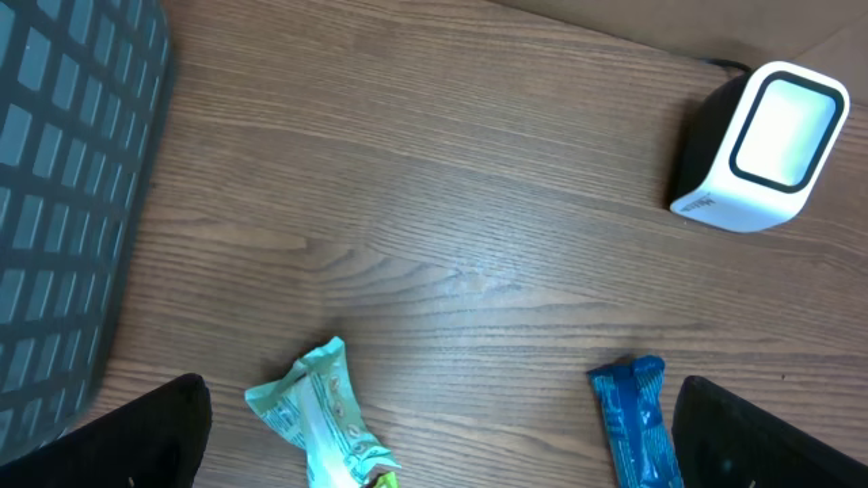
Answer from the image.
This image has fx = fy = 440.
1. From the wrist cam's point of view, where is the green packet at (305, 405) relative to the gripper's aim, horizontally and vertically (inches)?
Left by 3.6in, then down by 6.6in
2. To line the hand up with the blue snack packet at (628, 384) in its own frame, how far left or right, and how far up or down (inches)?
Right by 6.3in, then down by 7.5in
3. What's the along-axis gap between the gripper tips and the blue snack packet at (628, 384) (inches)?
Approximately 8.1in
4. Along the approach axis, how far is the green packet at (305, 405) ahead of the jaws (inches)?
Approximately 6.3in
